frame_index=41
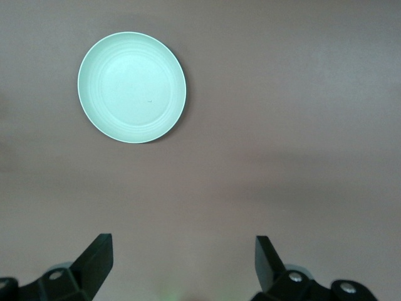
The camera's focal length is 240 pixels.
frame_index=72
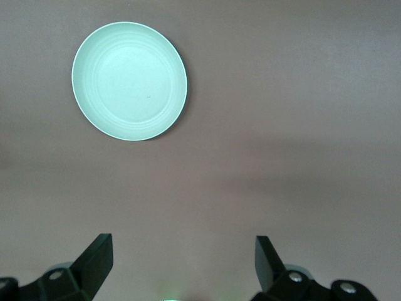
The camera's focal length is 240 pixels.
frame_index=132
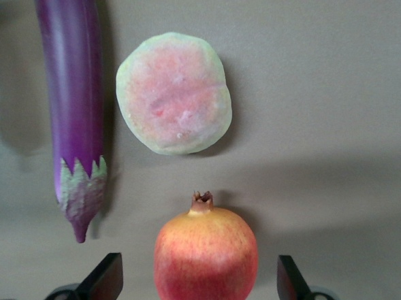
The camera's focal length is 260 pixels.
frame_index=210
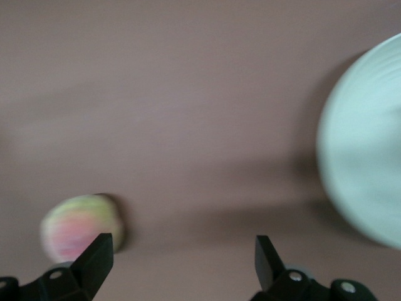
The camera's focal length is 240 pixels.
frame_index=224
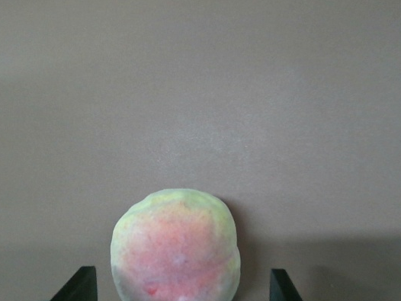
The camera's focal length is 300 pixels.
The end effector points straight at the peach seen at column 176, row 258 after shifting 0.3 centimeters to the left and 1.9 centimeters up.
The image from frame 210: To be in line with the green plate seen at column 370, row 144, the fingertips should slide 19.5 centimeters to the right.
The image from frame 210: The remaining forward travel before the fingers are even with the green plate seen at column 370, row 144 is 10.4 centimeters.
